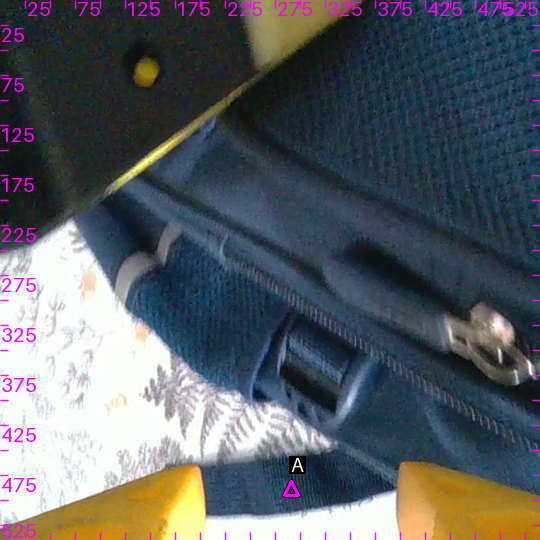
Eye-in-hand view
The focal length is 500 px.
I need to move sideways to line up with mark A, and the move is 0.2 cm to the left.
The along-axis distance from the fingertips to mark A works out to 8.9 cm.
